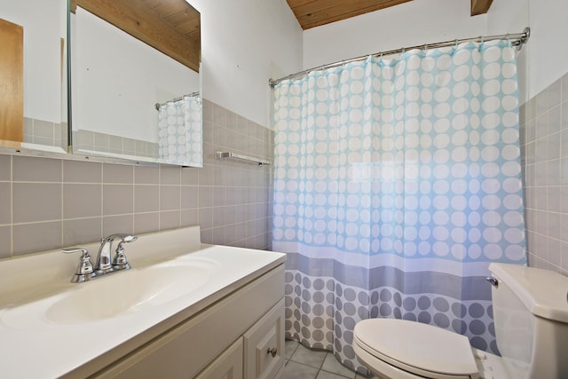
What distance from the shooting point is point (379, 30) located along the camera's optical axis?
1.99m

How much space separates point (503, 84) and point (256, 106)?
1357 mm

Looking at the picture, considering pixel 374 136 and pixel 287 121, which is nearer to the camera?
pixel 374 136

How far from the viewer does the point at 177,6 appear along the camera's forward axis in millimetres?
1054

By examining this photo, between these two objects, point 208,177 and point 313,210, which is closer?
point 208,177

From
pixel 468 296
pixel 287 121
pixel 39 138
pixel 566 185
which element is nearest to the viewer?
pixel 39 138

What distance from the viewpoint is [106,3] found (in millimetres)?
807

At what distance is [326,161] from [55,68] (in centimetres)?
130

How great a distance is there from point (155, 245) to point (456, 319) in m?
1.56

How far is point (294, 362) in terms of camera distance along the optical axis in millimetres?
1515

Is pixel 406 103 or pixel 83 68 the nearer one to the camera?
pixel 83 68

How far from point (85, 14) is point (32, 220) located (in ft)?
2.11

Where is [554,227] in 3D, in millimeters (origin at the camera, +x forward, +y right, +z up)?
(1001, 1124, -159)

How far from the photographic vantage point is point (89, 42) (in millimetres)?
766

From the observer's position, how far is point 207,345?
1.89ft

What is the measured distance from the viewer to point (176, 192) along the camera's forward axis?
105 cm

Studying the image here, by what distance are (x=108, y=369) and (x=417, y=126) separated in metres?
1.54

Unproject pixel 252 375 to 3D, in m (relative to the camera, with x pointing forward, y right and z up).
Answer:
(0.75, -0.10, -0.58)

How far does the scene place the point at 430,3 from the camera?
6.05ft

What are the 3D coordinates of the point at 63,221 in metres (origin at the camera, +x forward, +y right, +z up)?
(0.71, -0.65, -0.09)

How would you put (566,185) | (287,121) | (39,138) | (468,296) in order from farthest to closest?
(287,121) > (468,296) > (566,185) > (39,138)

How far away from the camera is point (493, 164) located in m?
1.23

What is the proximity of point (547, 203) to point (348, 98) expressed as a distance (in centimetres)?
106
